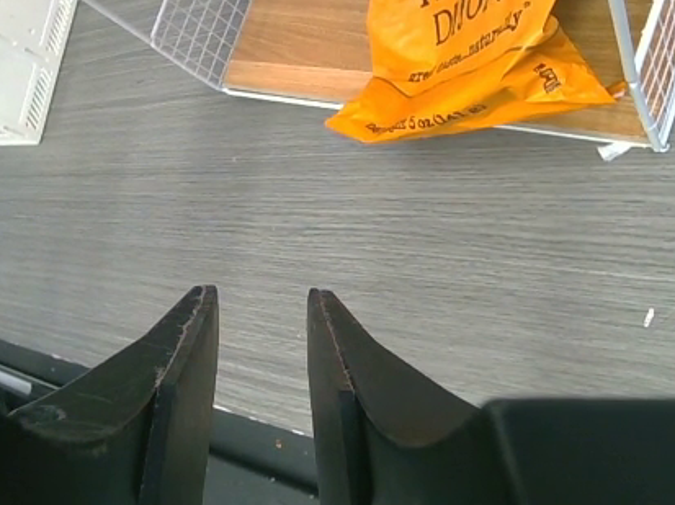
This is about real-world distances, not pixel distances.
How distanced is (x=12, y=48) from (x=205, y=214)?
28.3 cm

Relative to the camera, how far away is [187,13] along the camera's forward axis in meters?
0.522

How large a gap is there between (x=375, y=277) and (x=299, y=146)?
4.33 inches

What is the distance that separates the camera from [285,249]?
42.2 centimetres

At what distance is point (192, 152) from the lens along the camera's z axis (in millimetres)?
486

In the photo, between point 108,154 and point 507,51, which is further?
point 108,154

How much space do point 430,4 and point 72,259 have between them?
0.364 meters

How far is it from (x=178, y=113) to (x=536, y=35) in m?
0.331

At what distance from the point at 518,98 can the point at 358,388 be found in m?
0.202

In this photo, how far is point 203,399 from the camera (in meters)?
0.121

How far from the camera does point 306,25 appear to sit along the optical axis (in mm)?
438

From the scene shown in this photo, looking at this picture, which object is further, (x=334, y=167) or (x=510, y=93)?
(x=334, y=167)

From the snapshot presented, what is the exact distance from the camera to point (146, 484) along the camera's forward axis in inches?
2.81

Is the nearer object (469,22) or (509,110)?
(509,110)

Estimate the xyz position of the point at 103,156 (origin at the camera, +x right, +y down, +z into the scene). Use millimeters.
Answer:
(-206, -85, 542)

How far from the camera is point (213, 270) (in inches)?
17.73

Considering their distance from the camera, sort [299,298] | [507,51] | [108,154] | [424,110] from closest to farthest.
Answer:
[507,51]
[424,110]
[299,298]
[108,154]

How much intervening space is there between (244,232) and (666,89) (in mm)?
262

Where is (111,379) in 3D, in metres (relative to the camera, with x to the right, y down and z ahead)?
(-0.032, 0.018, 0.090)

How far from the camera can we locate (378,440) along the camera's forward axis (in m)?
0.068

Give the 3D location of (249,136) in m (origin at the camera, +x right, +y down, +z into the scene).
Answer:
(-0.065, -0.084, 0.459)

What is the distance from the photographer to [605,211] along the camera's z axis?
329mm

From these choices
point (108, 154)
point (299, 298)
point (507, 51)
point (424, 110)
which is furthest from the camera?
point (108, 154)
